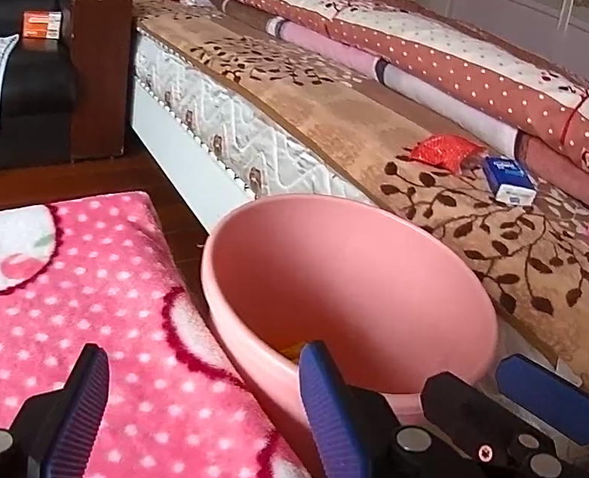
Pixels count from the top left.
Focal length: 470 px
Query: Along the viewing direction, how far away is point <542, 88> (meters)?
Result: 0.591 meters
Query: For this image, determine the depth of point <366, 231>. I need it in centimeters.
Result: 42.3 centimeters
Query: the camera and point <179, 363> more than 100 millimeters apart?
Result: yes
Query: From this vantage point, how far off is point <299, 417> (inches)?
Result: 10.6 inches
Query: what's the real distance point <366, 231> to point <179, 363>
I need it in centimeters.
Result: 22.3 centimeters
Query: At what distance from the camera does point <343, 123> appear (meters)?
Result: 0.675 meters
